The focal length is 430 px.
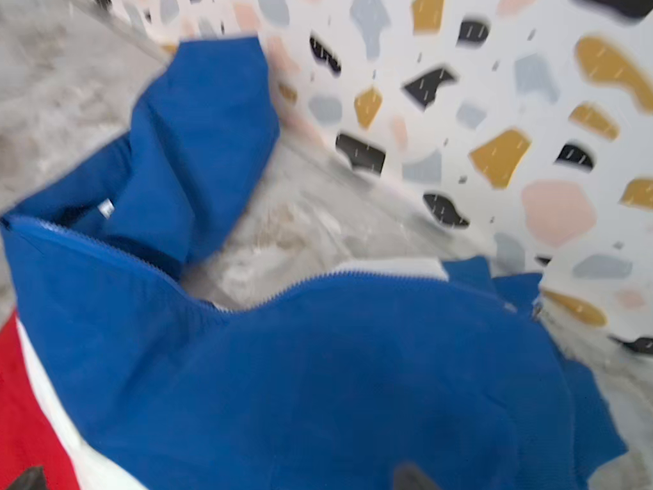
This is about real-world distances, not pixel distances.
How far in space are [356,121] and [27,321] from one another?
34.8cm

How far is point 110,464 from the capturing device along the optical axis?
22.3cm

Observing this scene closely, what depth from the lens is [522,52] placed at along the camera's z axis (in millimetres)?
360

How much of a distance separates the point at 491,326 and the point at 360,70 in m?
0.240

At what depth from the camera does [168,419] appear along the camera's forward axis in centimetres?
22.8

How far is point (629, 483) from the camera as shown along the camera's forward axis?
14.82 inches

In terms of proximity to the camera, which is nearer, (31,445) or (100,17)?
(31,445)

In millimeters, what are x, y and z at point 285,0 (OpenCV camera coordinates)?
(-42, -217, 411)

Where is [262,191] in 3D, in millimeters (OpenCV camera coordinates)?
(-65, -48, 416)

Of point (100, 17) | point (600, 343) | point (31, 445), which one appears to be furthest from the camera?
point (100, 17)

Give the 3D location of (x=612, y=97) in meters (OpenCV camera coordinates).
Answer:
(0.188, -0.096, 0.355)

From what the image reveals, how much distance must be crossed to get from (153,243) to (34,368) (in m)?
0.114

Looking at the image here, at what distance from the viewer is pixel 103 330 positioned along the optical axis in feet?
0.784

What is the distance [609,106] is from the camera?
0.359 meters

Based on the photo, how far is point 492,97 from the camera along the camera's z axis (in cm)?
38.9

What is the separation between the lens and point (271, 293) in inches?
14.33

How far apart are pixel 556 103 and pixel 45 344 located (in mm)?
394

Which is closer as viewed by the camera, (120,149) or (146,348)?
(146,348)

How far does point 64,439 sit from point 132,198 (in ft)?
0.527

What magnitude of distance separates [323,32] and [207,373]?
31.6cm

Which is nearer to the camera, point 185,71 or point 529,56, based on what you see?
point 529,56

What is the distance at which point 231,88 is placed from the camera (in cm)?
39.1

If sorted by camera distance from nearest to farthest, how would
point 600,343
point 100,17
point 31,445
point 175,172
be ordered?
point 31,445 → point 175,172 → point 600,343 → point 100,17
